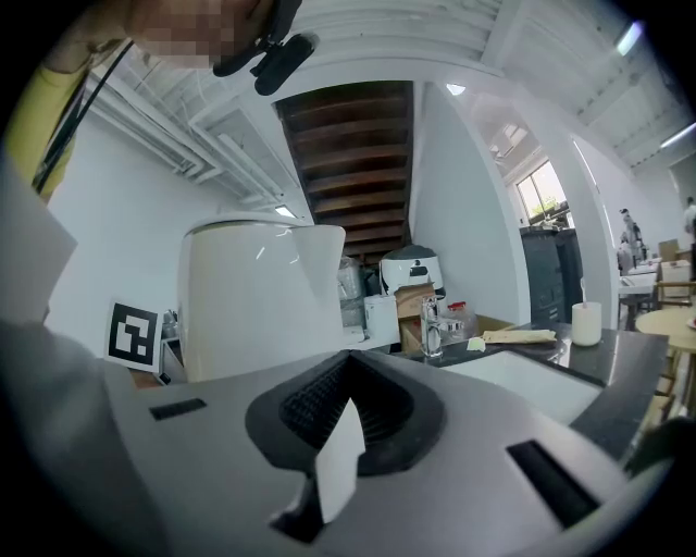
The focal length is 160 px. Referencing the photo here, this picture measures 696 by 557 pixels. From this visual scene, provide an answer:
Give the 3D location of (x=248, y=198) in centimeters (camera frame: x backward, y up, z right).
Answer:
(-232.6, 125.2, -168.2)

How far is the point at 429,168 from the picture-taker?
1.423 m

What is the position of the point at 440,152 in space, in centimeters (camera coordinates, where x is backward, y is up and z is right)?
(-112.4, 105.1, 78.5)

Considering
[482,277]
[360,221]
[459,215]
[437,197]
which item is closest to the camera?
[482,277]

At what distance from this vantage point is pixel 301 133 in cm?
135.2

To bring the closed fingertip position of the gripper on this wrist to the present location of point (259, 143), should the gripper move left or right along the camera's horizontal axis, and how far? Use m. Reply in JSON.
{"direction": "left", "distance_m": 1.114}

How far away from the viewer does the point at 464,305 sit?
1087mm

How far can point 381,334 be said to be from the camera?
3.644 feet

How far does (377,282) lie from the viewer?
2.330 metres

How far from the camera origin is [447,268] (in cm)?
143.8

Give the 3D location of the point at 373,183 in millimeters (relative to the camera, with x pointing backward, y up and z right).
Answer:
(-1769, 1062, 272)

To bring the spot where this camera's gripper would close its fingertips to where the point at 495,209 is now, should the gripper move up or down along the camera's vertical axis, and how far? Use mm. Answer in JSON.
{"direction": "up", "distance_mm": 426}

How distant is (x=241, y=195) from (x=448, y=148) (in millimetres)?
2996

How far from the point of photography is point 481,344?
0.389 meters

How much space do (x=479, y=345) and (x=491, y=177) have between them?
934mm

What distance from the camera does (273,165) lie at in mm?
1988

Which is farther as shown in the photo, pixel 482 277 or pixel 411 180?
pixel 411 180

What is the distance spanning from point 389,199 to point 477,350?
6.379ft

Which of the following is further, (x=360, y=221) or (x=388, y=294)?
(x=360, y=221)

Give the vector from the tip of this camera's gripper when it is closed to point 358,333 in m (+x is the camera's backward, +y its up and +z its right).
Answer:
(-1.021, -0.368, 0.065)

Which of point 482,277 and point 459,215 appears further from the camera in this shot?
point 459,215

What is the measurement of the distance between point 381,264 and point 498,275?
3.549 ft

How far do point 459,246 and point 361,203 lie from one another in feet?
4.147

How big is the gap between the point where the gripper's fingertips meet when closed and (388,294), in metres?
1.134

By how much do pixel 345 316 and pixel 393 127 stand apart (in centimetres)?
191.8

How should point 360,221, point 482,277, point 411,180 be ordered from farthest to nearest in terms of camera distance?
1. point 360,221
2. point 411,180
3. point 482,277

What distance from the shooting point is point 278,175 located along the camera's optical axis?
2210 millimetres
